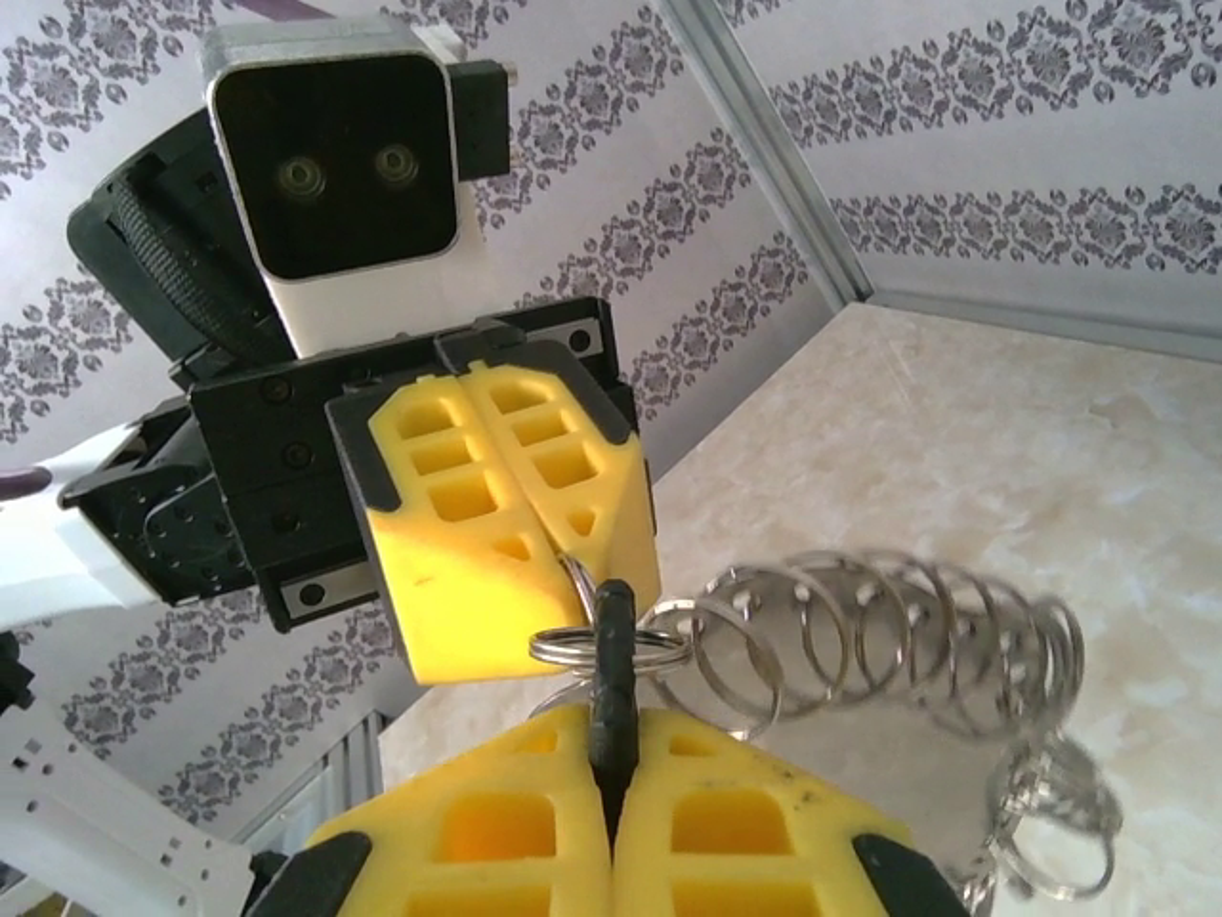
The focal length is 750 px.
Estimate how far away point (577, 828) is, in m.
0.065
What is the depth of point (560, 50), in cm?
70.7
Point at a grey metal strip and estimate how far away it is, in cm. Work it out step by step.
Position in the image: (711, 37)
Endpoints: (749, 156), (788, 133)
Size in the image = √((788 - 749)² + (156 - 133)²) = 45 px
Physical size ≈ 4.5 cm
Distance from the camera = focal length · physical size / size in the image = 750 · 4.5 / 45 = 75.0 cm
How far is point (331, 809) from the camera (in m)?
0.751
